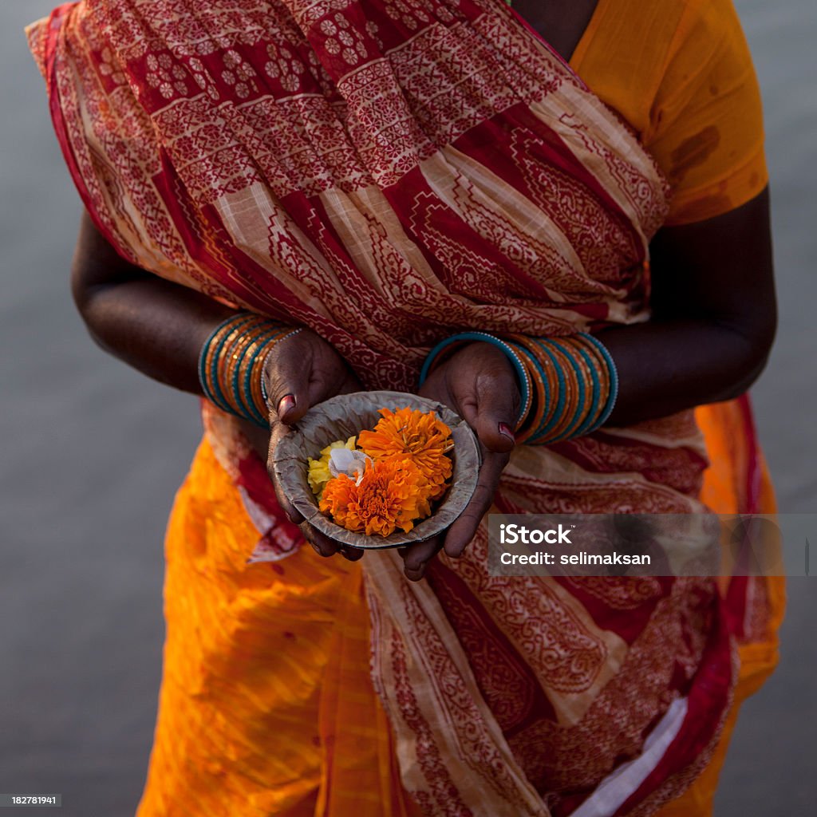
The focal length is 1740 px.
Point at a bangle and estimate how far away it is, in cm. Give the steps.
Location: (239, 365)
Edges: (230, 413), (249, 312)
Apparent size = √((249 - 230)² + (413 - 312)²) = 103 px
Physical size ≈ 6.3 cm
Depth = focal length · physical size / apparent size = 1740 · 6.3 / 103 = 106.4 cm
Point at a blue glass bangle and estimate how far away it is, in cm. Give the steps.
Location: (499, 345)
Edges: (439, 342), (530, 385)
Apparent size = √((530 - 439)² + (385 - 342)²) = 101 px
Physical size ≈ 6.0 cm
Depth = focal length · physical size / apparent size = 1740 · 6.0 / 101 = 103.4 cm
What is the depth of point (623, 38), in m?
1.020
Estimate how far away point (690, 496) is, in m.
1.173
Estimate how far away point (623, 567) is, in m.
1.125
